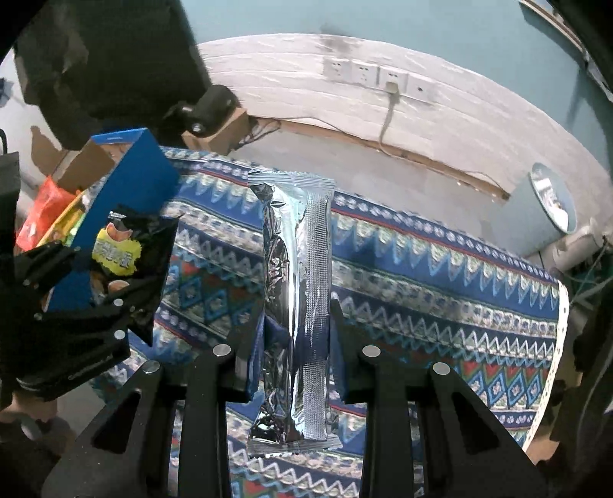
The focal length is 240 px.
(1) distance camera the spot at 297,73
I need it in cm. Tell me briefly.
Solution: In this image, the depth of the spot at 297,73 is roughly 63.2cm.
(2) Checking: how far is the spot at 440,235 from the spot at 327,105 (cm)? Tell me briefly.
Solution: The real-world distance between the spot at 440,235 and the spot at 327,105 is approximately 68.1cm.
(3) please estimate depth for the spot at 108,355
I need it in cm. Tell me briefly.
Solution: The camera sees the spot at 108,355 at a depth of 8.8cm.
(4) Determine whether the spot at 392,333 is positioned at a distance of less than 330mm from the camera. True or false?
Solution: true
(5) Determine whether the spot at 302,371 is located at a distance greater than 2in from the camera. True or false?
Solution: true
